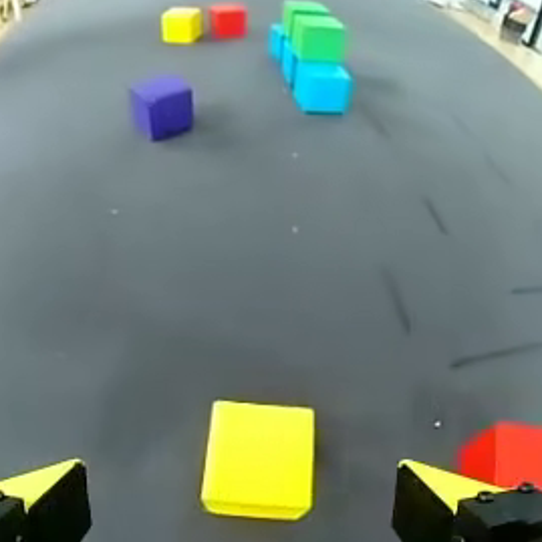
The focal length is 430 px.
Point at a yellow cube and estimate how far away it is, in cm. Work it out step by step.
Position in the image: (258, 460)
Edge pixels: (206, 457), (312, 465)
Size in pixels = √((312 − 206)² + (465 − 457)²) = 106 px
Physical size ≈ 3.0 cm
Depth = focal length × physical size / size in pixels = 430 × 3.0 / 106 = 12.2 cm
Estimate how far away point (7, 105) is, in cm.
27.9
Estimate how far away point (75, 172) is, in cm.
22.6
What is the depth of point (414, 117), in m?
0.284
